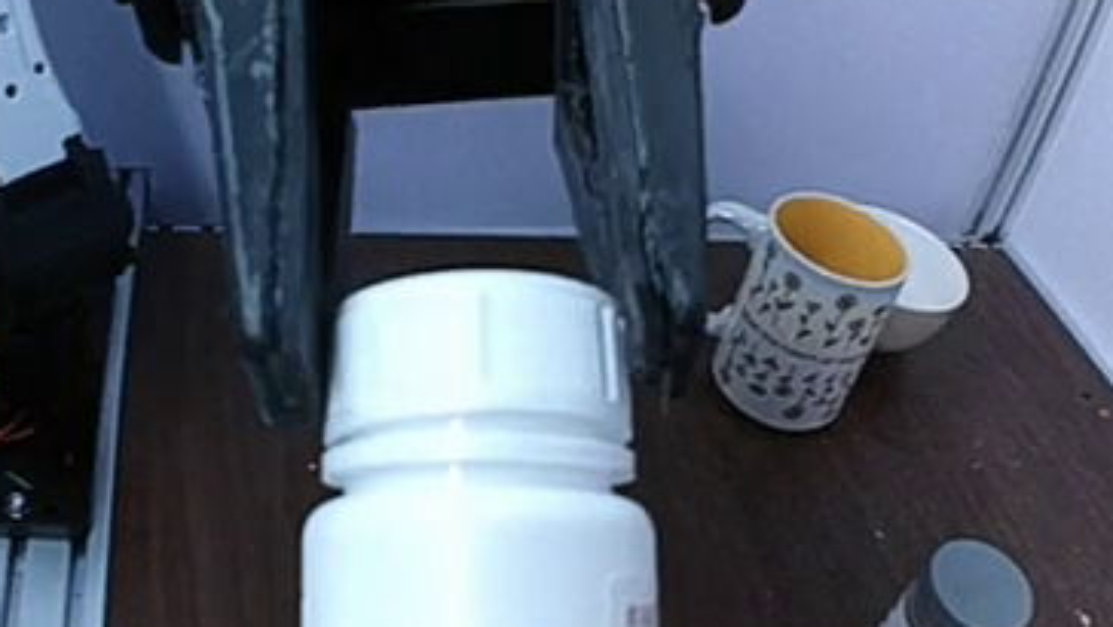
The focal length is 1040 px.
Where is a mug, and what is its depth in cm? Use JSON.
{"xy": [799, 328], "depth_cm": 55.3}
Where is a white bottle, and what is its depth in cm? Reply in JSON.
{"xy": [481, 625], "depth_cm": 8.0}
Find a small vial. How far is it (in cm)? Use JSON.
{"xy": [961, 613], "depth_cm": 37.1}
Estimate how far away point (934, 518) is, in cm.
55.8
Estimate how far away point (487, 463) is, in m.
0.086
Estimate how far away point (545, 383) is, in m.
0.088
